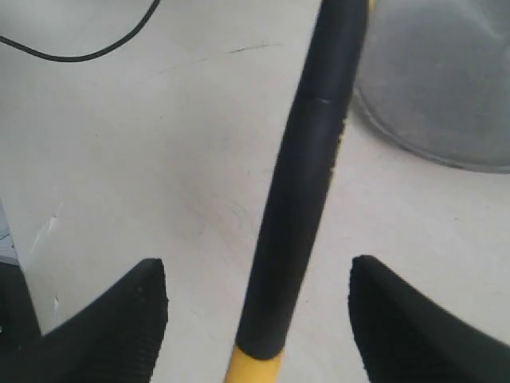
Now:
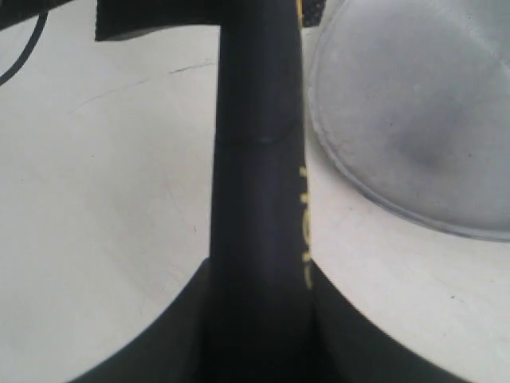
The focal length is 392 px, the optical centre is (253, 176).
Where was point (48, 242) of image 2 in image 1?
[119, 185]
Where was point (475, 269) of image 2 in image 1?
[474, 196]
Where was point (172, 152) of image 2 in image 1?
[230, 114]
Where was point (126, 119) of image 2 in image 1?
[190, 89]
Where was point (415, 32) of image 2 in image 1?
[442, 22]
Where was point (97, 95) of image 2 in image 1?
[164, 69]
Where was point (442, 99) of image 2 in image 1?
[459, 73]
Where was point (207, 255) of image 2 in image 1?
[259, 192]
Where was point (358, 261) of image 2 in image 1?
[383, 193]
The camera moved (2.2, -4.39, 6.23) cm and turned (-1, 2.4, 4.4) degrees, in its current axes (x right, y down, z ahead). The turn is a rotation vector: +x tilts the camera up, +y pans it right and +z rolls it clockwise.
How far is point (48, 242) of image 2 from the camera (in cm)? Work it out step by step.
Match in image 1: (119, 185)
Lens distortion: small
Corrected for the turn = (119, 185) rotated by (1, -2.4, -4.4) degrees = (101, 189)
Disparity in x = 101 − 48 = 53 px
Pixels from centre = 101 − 253 = -152 px
Depth = (focal length × move right − pixels from centre × move ahead) / disparity = (392 × 2.2 − (-152) × 6.23) / 53 = (862.4 − (-946.96)) / 53 = 1809.36 / 53 = 34.1 cm
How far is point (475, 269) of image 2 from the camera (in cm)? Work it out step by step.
Match in image 1: (474, 196)
Lens distortion: small
Corrected for the turn = (474, 196) rotated by (1, -2.4, -4.4) degrees = (453, 173)
Disparity in y = 173 − 269 = -96 px
Pixels from centre = 173 − 176 = -3 px
Depth = (focal length × move down − pixels from centre × move ahead) / disparity = (392 × (-4.39) − (-3) × 6.23) / (-96) = (-1720.88 − (-18.69)) / (-96) = -1702.19 / (-96) = 17.7 cm
